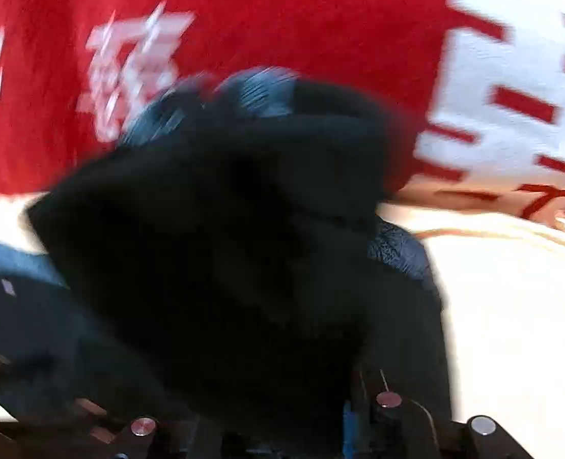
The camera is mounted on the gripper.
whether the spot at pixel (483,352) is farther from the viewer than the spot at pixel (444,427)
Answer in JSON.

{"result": true}

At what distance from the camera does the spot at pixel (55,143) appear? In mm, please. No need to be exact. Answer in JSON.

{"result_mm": 299}

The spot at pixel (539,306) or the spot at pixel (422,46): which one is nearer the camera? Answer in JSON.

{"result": "spot at pixel (422,46)"}

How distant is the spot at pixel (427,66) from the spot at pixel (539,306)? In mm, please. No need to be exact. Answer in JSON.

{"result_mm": 240}

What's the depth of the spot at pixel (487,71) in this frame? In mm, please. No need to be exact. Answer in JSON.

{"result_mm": 174}

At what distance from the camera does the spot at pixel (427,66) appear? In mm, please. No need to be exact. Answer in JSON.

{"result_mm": 186}

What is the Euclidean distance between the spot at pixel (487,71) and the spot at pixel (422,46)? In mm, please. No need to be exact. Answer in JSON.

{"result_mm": 54}

